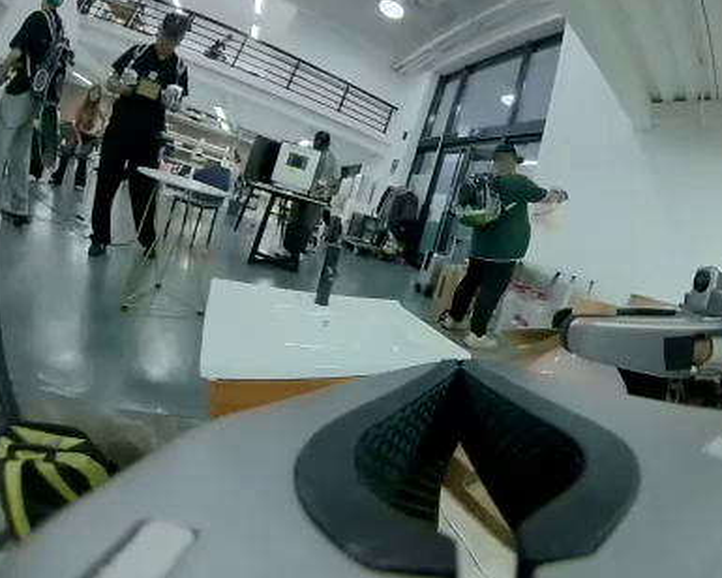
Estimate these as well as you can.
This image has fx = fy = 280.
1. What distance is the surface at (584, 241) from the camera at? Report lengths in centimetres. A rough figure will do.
214
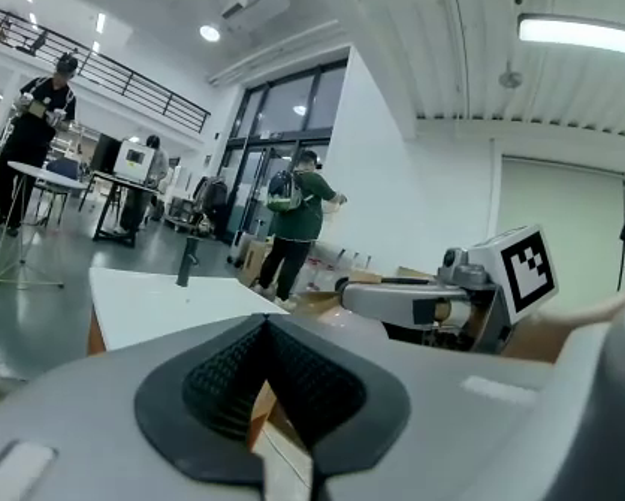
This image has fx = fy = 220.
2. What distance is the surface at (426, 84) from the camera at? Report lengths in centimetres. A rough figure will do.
193
